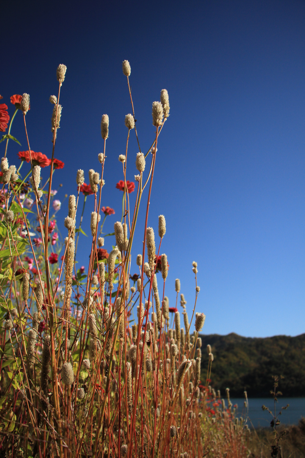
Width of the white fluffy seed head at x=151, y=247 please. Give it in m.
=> 0.011
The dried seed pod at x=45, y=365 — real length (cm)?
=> 7.3
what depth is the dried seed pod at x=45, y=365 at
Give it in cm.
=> 35.4
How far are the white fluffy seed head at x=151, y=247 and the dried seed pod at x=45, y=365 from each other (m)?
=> 0.197
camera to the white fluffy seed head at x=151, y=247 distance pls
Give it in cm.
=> 39.8
